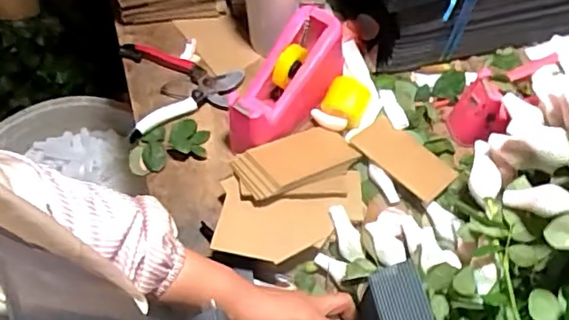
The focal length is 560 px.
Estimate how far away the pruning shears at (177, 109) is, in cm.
80.5
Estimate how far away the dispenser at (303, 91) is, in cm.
75.1
